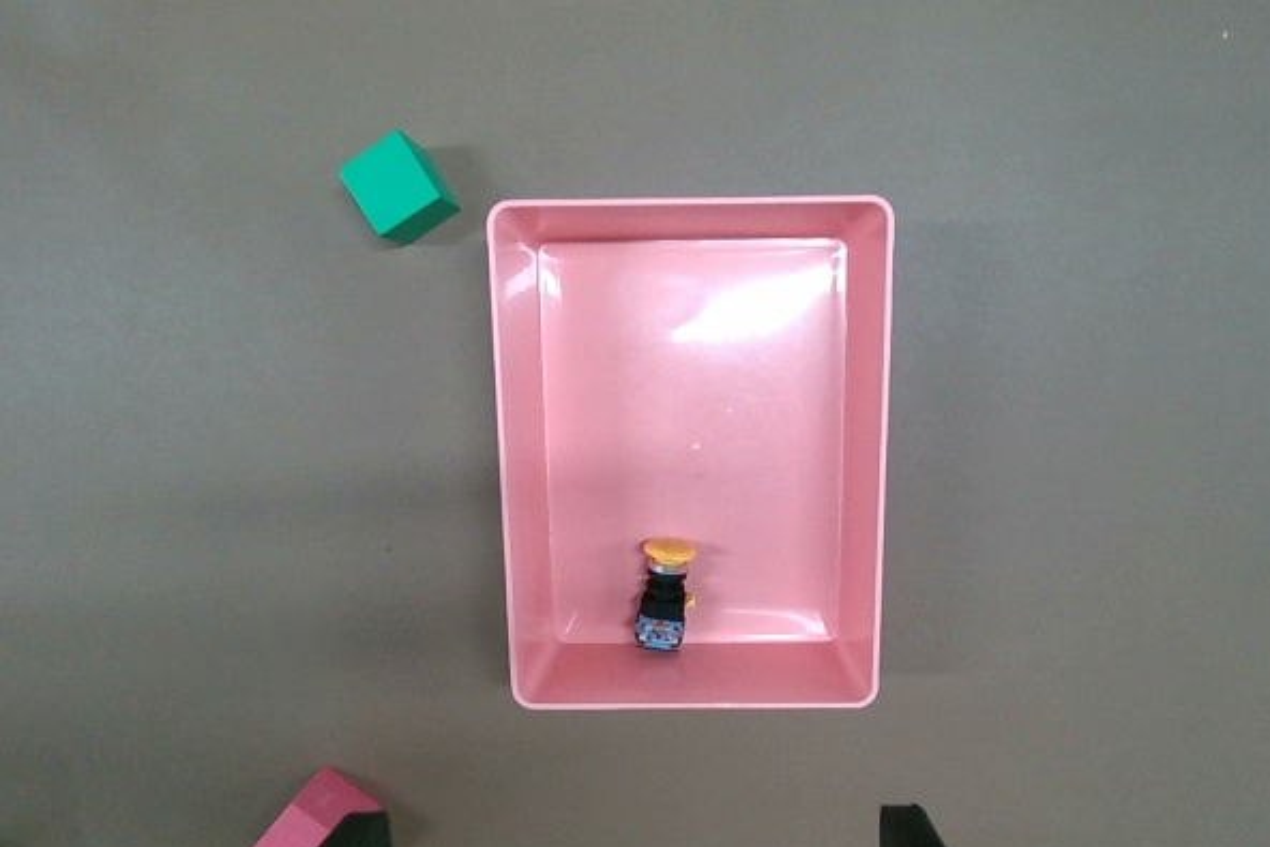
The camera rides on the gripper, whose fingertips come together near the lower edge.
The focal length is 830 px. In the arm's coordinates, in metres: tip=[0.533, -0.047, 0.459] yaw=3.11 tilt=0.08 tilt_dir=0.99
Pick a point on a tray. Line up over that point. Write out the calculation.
Tray: at (689, 209)
Spot straight below the gripper: (696, 484)
Error right in the image ≈ -0.001 m
Error up in the image ≈ 0.181 m
Image right, in the arm's axes = (cos(yaw), sin(yaw)) = (cos(3.11), sin(3.11)) = (-1.000, 0.032)
Image up, in the arm's axes = (-sin(yaw), cos(yaw)) = (-0.032, -1.000)
Move = error right × image right + error up × image up = -0.001 × (-1.000, 0.032) + 0.181 × (-0.032, -1.000) = (-0.005, -0.181) m
Goal = tip + move = (0.533, -0.047) + (-0.005, -0.181) = (0.528, -0.228) m
Length of the move = √((-0.005)² + (-0.181)²) = 0.181 m
Lined up before the move (within 0.02 m)? 0.181 ≥ 0.02, so no
